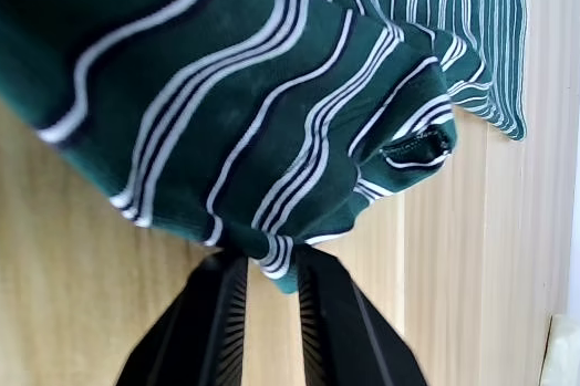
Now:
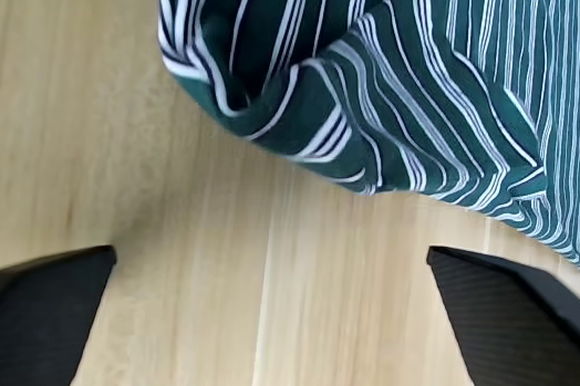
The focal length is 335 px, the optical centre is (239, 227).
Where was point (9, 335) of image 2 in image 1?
on the gripper
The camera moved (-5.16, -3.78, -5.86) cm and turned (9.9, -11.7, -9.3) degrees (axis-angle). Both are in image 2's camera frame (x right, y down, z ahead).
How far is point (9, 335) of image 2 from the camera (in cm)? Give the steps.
In image 1: it moves with the camera, so can't triangulate
Depth by eye ≈ 6.2 cm
